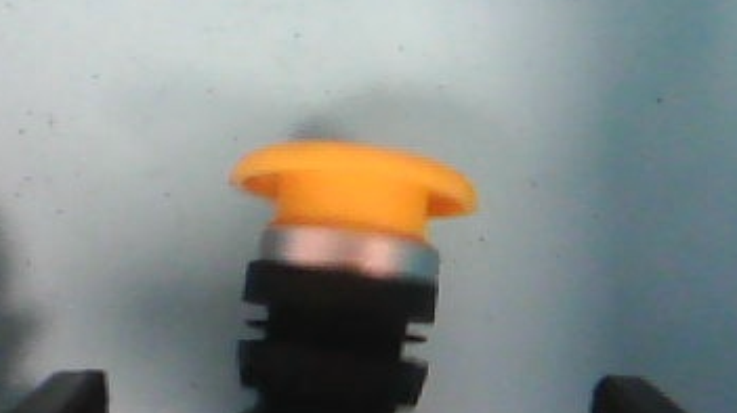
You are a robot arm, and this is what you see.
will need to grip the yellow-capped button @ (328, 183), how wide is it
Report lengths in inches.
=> About 0.5 inches.
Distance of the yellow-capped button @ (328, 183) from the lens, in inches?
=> About 6.1 inches.
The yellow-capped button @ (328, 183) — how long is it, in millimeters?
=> About 39 millimeters.
